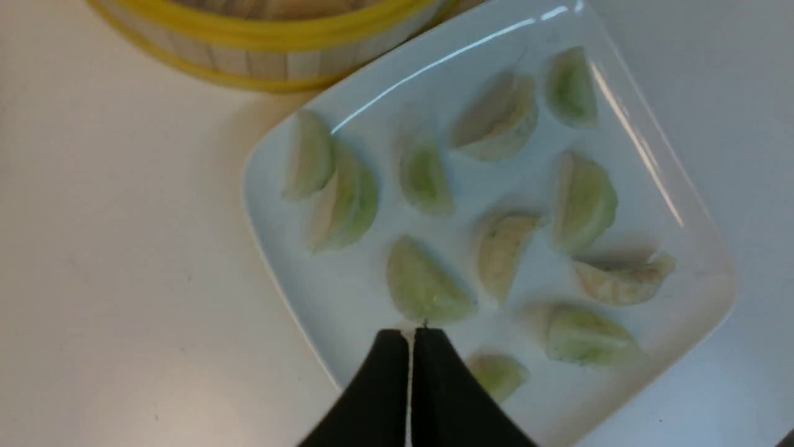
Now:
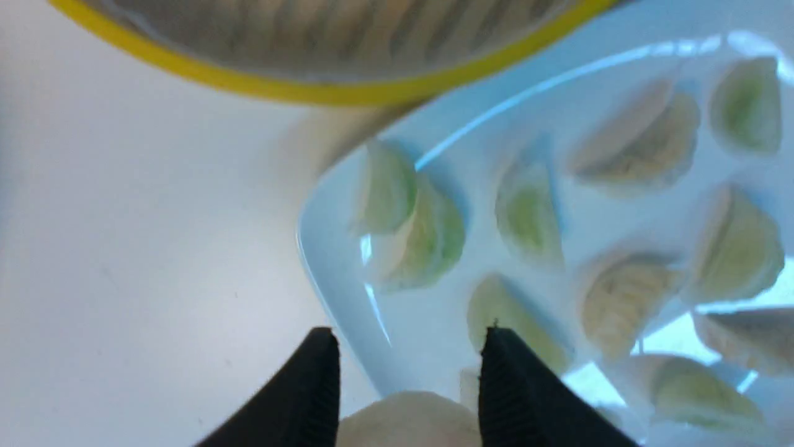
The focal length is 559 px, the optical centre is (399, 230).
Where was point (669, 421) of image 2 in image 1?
[563, 365]
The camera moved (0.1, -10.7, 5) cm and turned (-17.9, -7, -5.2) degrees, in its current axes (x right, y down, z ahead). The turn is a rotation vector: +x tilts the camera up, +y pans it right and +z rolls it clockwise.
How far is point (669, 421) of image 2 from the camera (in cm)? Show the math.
Same point in image 1: (563, 365)
Lens distortion: small
Without the rotation = (563, 365) rotated by (17.9, 7, 5.2) degrees = (629, 207)
Parallax in y = 207 - 421 = -214 px
Pixels from centre = 207 - 230 = -23 px
Depth = (focal length * move down - pixels from centre * move ahead) / parallax = (559 * (-10.7) - (-23) * 5) / (-214) = (-5981.3 - (-115)) / (-214) = -5866.3 / (-214) = 27.4 cm
